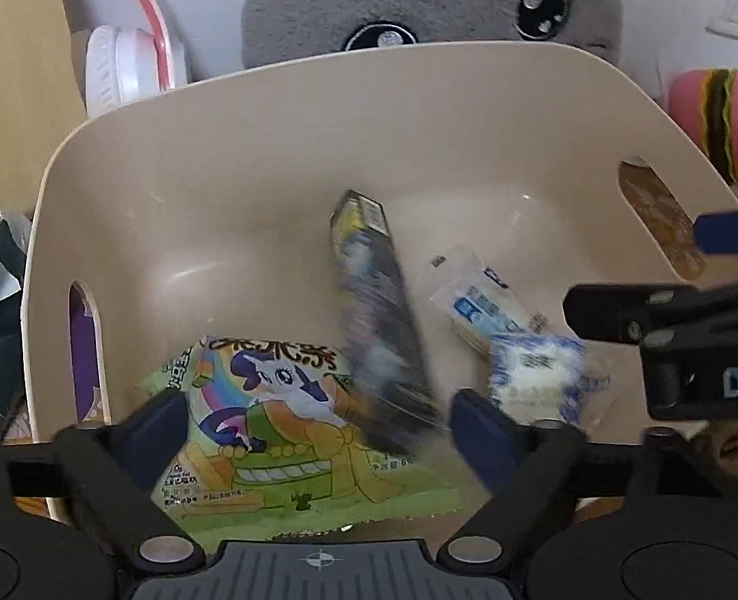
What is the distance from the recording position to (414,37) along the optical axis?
254mm

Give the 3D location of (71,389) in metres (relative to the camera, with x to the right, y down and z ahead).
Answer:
(-0.105, 0.033, 0.163)

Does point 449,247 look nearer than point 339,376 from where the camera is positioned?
No

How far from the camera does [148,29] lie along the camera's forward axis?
9.56 inches

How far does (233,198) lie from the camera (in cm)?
27.9

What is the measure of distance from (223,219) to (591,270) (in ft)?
0.77

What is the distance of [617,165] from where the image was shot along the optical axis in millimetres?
284

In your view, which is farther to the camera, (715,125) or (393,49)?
(715,125)

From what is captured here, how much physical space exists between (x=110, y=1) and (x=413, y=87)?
0.602 feet

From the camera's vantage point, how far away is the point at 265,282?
0.997 ft

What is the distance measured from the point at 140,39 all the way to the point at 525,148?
24.0 cm

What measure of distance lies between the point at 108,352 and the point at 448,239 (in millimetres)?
213

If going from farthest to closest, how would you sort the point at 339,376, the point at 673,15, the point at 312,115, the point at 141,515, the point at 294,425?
the point at 673,15 > the point at 312,115 > the point at 339,376 > the point at 294,425 > the point at 141,515

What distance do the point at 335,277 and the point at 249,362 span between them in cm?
11.2

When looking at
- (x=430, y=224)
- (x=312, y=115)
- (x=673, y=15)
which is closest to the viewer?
(x=312, y=115)

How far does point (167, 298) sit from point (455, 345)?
168 millimetres

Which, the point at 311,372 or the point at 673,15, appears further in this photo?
the point at 673,15

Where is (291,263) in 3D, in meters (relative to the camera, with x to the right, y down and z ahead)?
(-0.046, -0.022, 0.311)

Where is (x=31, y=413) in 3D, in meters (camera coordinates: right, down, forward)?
(-0.102, 0.036, 0.132)

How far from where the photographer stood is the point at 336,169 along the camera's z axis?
0.29m

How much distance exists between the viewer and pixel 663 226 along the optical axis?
26.6 cm

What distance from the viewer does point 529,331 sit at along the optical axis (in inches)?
10.92

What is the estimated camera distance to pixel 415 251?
320mm
